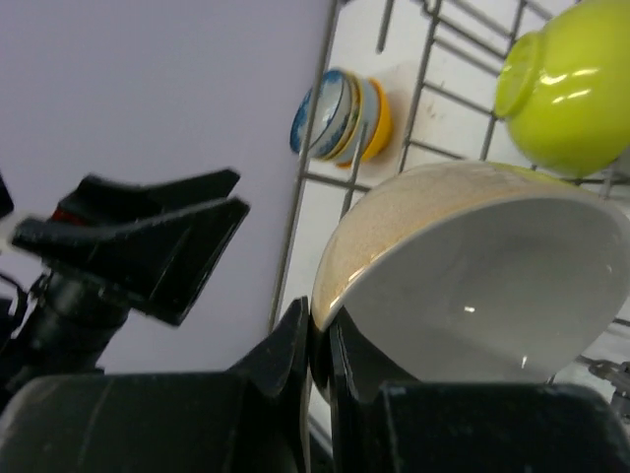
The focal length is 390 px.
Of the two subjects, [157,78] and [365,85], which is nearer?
[365,85]

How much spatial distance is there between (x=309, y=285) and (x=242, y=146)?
0.28 meters

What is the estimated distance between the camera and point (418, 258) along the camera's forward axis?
177 mm

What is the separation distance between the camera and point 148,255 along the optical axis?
225mm

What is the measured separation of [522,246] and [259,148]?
23.96 inches

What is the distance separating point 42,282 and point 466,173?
0.911 feet

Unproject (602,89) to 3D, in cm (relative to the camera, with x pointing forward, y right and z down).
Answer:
(20.6, 15.1, -8.3)

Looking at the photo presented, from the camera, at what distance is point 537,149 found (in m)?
0.24

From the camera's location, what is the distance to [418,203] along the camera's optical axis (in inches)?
4.67

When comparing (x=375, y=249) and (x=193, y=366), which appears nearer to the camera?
(x=375, y=249)

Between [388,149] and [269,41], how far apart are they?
0.34m

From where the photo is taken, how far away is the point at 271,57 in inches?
27.46

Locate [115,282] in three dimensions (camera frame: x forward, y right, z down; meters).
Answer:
(0.218, -0.117, 0.022)

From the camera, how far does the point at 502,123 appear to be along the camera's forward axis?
0.38 meters

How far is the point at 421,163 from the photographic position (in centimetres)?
47.6

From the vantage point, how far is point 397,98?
53.2 centimetres

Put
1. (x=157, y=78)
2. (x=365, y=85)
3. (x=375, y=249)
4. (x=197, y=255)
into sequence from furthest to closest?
(x=157, y=78) > (x=365, y=85) > (x=197, y=255) > (x=375, y=249)
